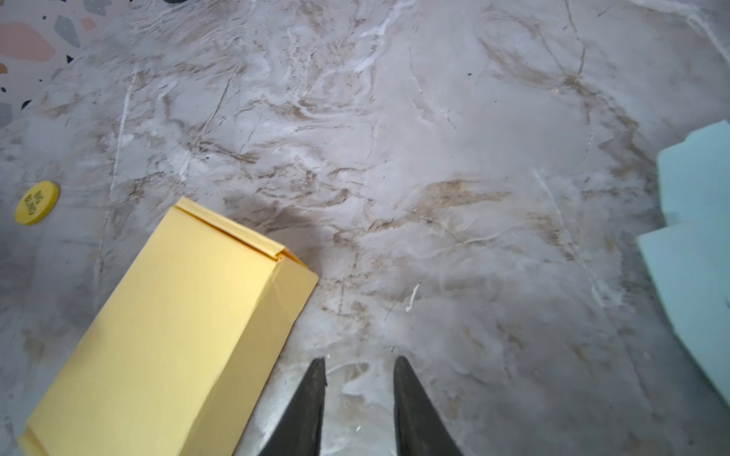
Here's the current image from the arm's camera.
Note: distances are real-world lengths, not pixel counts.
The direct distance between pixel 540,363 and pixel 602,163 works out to 13 centimeters.
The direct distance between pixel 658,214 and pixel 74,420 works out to 35 centimeters.
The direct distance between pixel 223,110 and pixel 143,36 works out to 24 centimeters.
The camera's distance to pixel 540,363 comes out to 14 centimeters.
